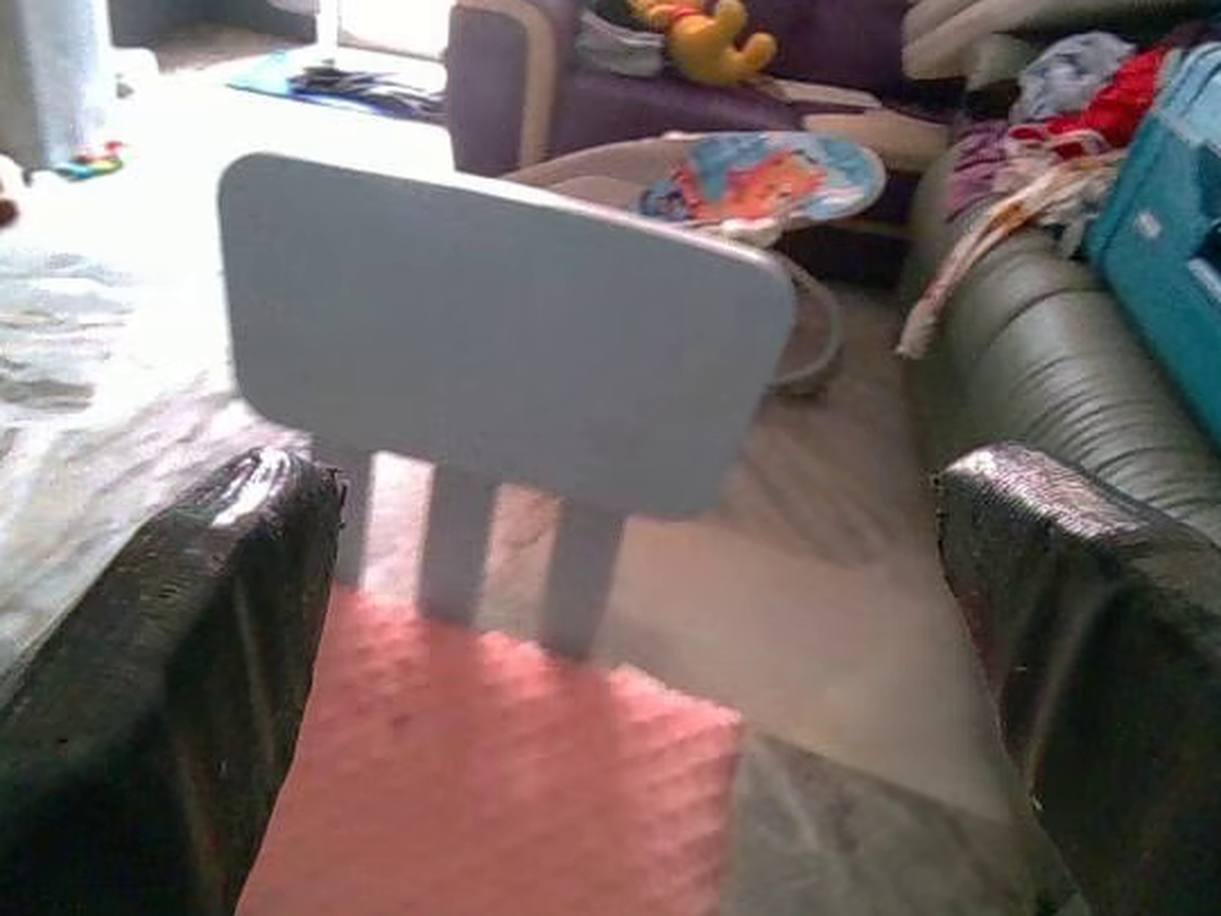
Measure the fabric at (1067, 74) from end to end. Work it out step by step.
Real size ≈ 17.4 cm
Edge pixels: (1021, 121), (1107, 35)
Size in the image = √((1107 - 1021)² + (121 - 35)²) = 122 px
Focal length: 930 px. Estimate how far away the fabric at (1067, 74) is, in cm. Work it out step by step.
Distance from the camera = focal length × real size / size in the image = 930 × 17.4 / 122 = 132.6 cm
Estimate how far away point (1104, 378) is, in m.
0.910
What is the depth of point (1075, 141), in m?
1.238
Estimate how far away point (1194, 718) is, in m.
0.065
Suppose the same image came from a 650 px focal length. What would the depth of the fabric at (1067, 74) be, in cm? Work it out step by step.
Distance from the camera = focal length × real size / size in the image = 650 × 17.4 / 122 = 92.7 cm
